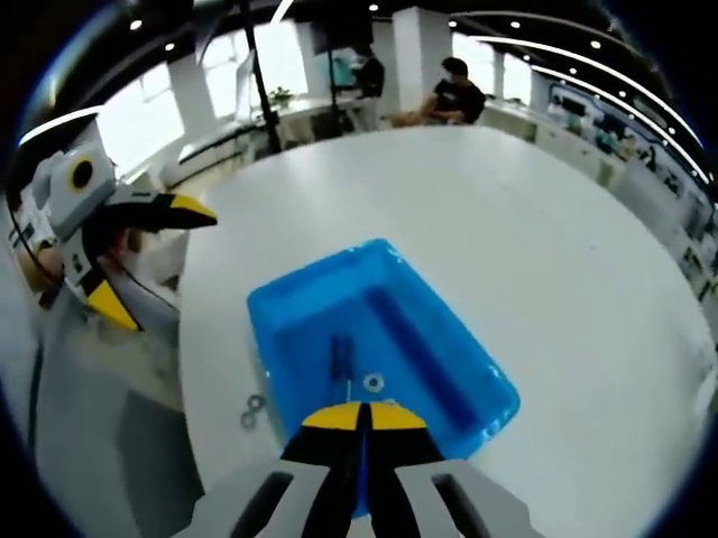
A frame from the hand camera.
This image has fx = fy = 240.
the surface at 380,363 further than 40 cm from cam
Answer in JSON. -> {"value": false}
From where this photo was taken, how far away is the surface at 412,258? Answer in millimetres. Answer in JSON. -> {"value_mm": 261}
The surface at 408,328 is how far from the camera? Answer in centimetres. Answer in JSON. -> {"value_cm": 19.6}
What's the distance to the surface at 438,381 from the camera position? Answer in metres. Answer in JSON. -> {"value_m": 0.166}
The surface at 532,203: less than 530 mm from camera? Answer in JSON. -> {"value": true}
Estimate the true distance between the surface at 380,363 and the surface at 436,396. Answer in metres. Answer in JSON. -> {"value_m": 0.052}
